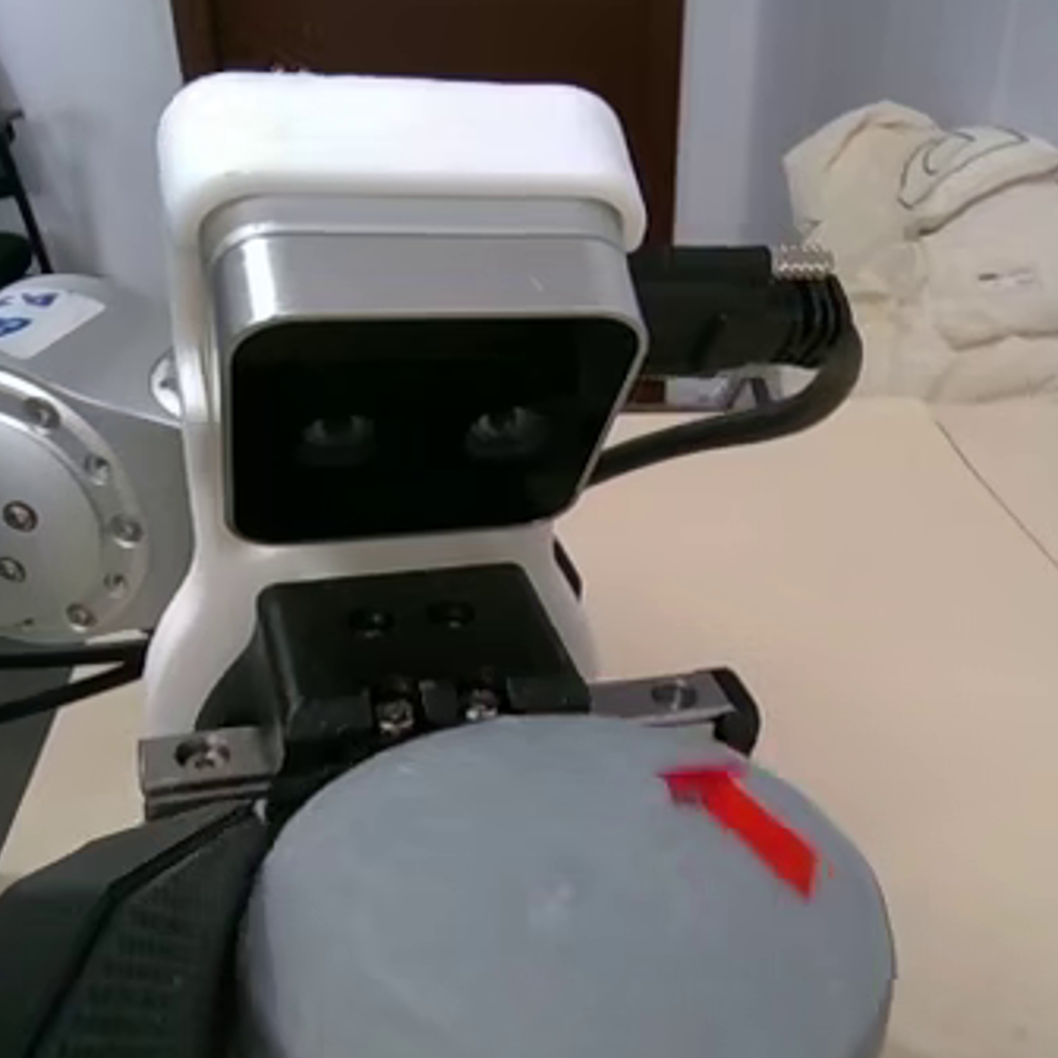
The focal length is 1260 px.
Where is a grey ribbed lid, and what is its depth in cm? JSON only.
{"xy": [552, 1024], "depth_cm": 8.2}
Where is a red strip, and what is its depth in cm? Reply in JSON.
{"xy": [713, 788], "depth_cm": 10.0}
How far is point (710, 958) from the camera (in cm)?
8.6
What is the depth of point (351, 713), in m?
0.139
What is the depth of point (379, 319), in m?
0.112
